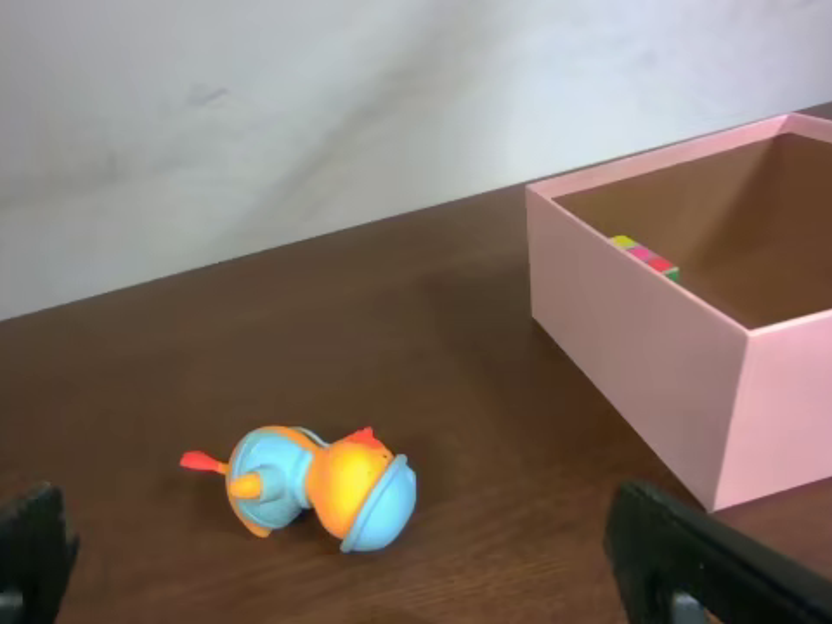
Input: Which way to the blue-orange duck toy at <292, 474> from the tool tip, left or right?
Output: left
Input: In the direction the gripper is pointing, how far off is the blue-orange duck toy at <292, 474>? [cm] Digits only.
Output: 14.3
